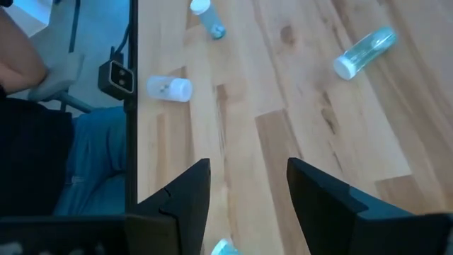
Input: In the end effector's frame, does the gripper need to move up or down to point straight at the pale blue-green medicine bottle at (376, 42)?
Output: Up
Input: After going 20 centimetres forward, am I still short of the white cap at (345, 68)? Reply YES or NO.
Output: NO
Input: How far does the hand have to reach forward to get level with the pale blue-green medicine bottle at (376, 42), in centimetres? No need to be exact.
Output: 16 centimetres
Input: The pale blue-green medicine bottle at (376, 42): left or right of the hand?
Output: Right
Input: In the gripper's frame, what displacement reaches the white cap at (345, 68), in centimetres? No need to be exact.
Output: 11 centimetres to the right, 3 centimetres up and 15 centimetres forward
